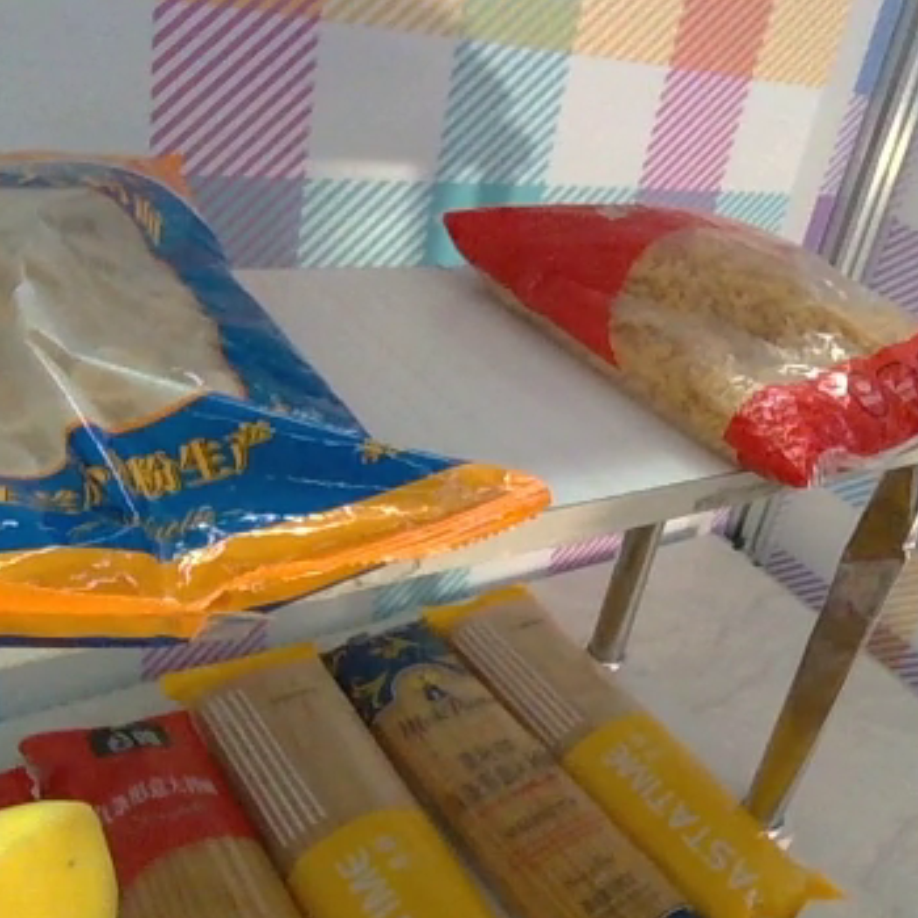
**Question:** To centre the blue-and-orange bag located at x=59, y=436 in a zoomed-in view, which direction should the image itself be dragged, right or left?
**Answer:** right

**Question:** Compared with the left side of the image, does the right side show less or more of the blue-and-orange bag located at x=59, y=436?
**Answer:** less

